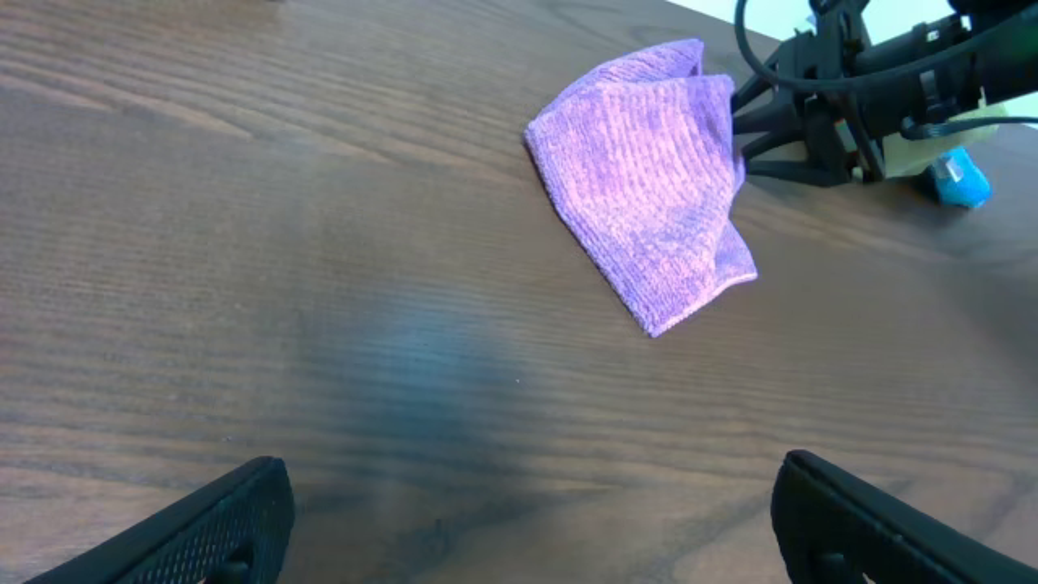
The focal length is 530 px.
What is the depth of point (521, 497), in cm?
21.7
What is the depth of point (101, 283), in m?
0.208
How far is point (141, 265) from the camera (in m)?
0.218
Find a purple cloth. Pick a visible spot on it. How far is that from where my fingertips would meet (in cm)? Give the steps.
Where the fingertips would meet: at (517, 479), depth ≈ 9.5 cm
Purple cloth: at (628, 138), depth ≈ 33.3 cm
Ahead = object depth - fingertip depth = 33.3 - 9.5 = 23.8 cm
Right of the fingertips ≈ 6.8 cm
Down from the fingertips ≈ -13.2 cm
Straight-line distance = √(ahead² + right² + down²) = √(23.8² + 6.8² + (-13.2)²) = 28.1 cm
